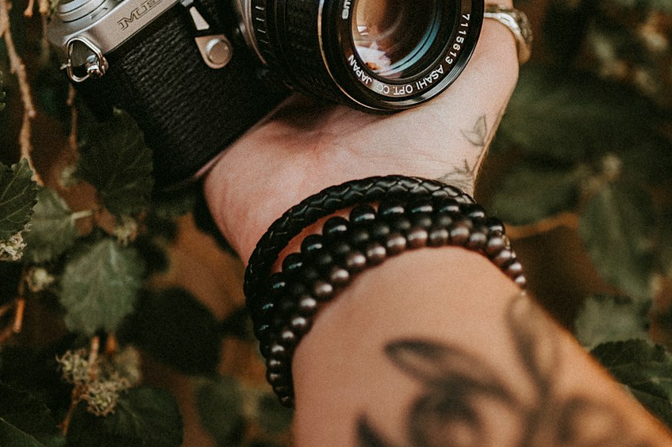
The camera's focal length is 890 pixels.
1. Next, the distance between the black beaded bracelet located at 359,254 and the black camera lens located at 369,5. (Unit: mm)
The 3D distance between the black beaded bracelet located at 359,254 and the black camera lens located at 369,5 comes to 84 mm.
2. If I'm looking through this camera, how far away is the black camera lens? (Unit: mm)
The range from the camera to the black camera lens is 263 mm.
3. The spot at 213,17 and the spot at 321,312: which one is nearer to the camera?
Of the spot at 213,17 and the spot at 321,312, the lower depth value goes to the spot at 321,312.
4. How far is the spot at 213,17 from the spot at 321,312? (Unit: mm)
The Euclidean distance from the spot at 213,17 to the spot at 321,312 measures 103 mm.
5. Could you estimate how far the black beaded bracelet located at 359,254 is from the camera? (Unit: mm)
The black beaded bracelet located at 359,254 has a depth from the camera of 212 mm.
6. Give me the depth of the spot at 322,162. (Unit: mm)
The spot at 322,162 lies at roughly 272 mm from the camera.
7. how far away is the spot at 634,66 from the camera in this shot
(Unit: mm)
From where the picture was taken, the spot at 634,66 is about 366 mm away.
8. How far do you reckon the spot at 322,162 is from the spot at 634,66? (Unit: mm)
Measured in 3D, the distance from the spot at 322,162 to the spot at 634,66 is 165 mm.
